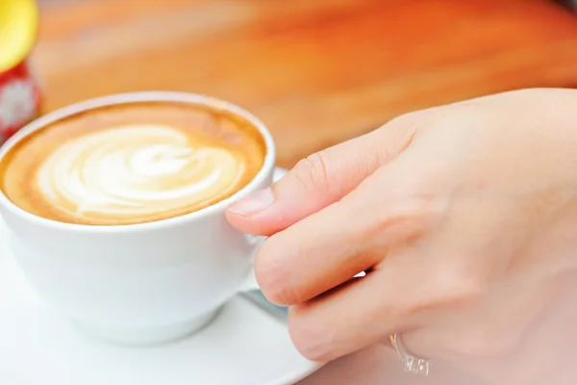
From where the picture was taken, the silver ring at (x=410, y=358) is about 26.5 cm away.
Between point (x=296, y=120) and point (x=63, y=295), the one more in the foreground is point (x=63, y=295).
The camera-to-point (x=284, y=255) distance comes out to 24.6 cm.
